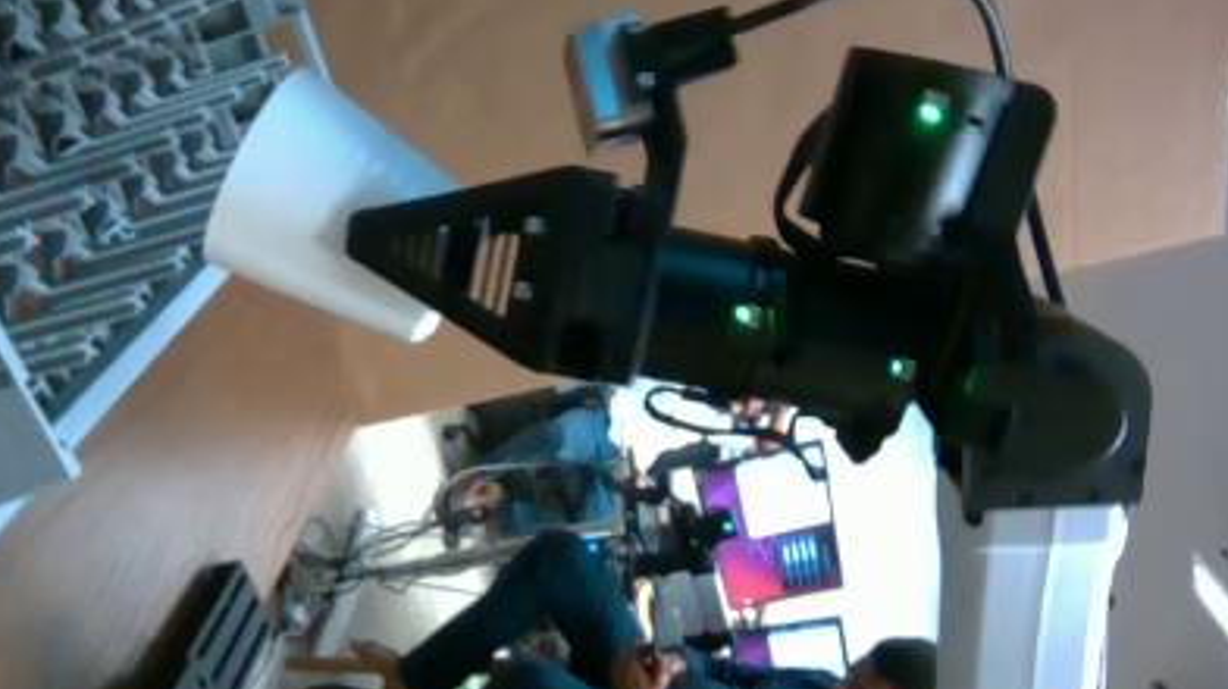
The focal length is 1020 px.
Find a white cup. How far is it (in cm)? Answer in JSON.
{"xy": [321, 167], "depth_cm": 33.8}
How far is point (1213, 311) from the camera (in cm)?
339.6
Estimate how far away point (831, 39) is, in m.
0.800
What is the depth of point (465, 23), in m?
0.824
